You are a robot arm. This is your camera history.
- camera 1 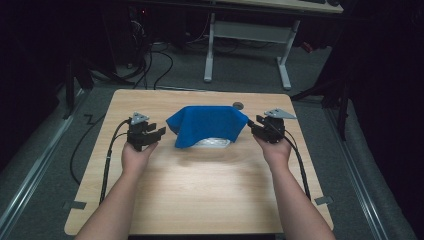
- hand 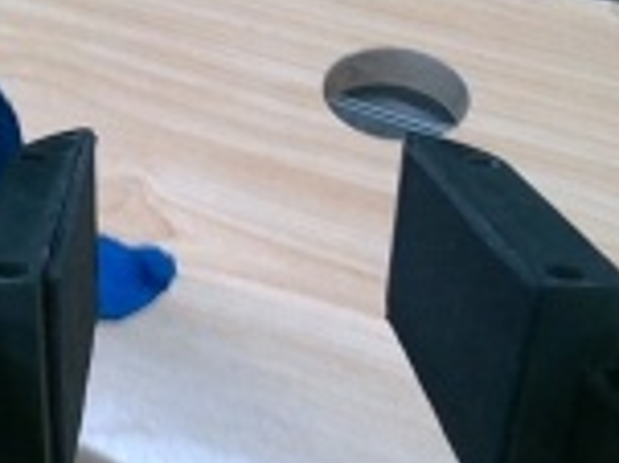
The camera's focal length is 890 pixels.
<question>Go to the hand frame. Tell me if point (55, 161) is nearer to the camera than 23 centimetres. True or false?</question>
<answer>True</answer>
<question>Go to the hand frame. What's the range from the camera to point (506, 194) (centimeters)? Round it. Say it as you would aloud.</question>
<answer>Nine centimetres</answer>
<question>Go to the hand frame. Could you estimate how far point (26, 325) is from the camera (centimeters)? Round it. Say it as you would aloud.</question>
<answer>Seven centimetres</answer>
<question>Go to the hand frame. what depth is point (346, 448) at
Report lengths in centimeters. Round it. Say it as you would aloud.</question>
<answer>Twenty-three centimetres</answer>
